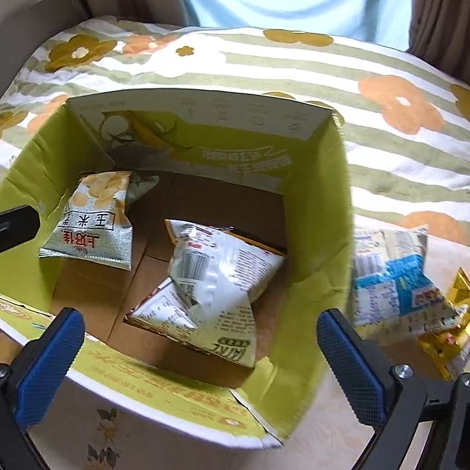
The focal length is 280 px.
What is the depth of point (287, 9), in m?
0.924
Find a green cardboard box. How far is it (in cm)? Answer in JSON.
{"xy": [314, 240], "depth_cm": 20.4}
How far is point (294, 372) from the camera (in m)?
0.154
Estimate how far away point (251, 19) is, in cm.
104.0
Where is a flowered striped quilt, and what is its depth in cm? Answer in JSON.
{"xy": [378, 74], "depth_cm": 63.4}
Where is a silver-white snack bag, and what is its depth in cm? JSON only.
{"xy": [216, 280], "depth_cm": 20.2}
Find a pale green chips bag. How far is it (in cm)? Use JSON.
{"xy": [93, 222], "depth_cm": 26.5}
